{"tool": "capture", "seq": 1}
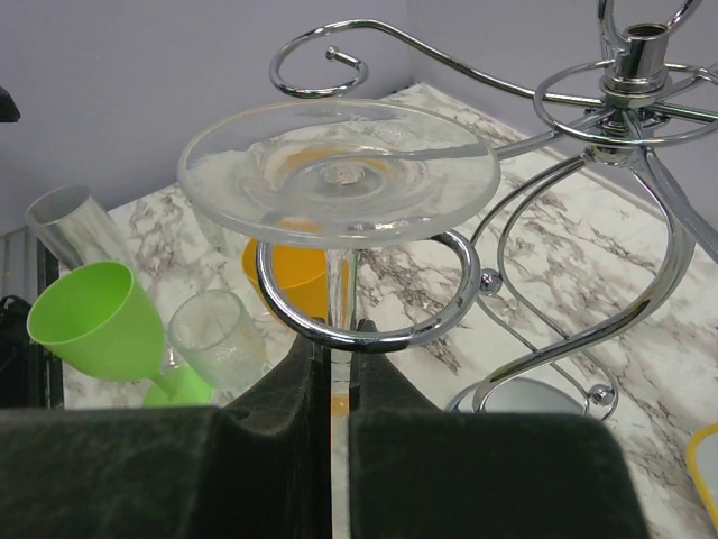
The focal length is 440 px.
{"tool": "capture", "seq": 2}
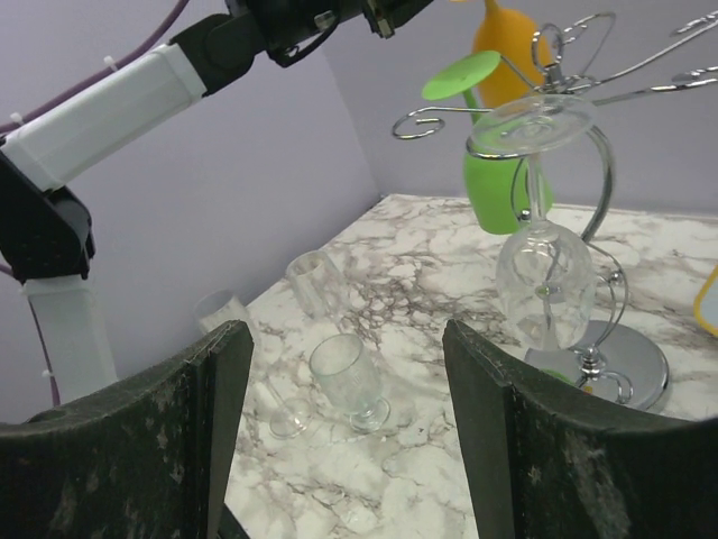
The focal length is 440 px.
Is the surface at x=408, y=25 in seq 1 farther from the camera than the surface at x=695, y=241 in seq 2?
yes
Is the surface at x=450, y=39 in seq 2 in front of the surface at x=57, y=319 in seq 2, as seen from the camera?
no
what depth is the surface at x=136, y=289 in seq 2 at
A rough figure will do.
approx. 808 mm
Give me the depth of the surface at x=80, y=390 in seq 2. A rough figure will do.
approx. 475 mm
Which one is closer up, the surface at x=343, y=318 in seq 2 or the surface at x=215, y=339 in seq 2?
the surface at x=215, y=339 in seq 2
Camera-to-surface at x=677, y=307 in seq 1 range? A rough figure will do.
approx. 447 mm
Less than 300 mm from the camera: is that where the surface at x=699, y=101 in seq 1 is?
no
